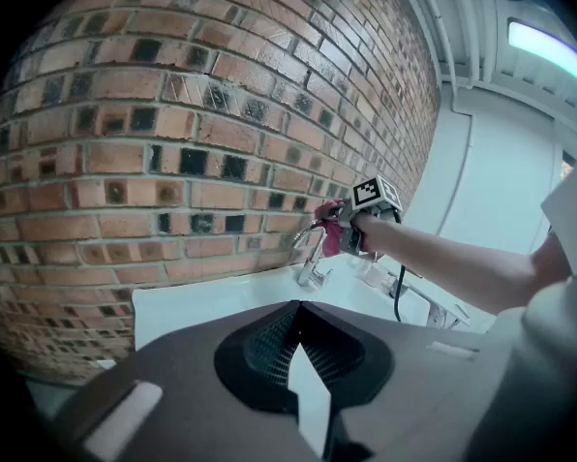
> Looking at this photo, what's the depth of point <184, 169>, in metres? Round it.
0.22 metres
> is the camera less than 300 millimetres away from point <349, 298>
nope
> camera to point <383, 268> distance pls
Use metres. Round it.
0.59 metres
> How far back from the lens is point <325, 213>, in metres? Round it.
0.35 metres
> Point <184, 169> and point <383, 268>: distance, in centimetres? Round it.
78 centimetres
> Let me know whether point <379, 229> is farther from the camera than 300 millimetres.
nope
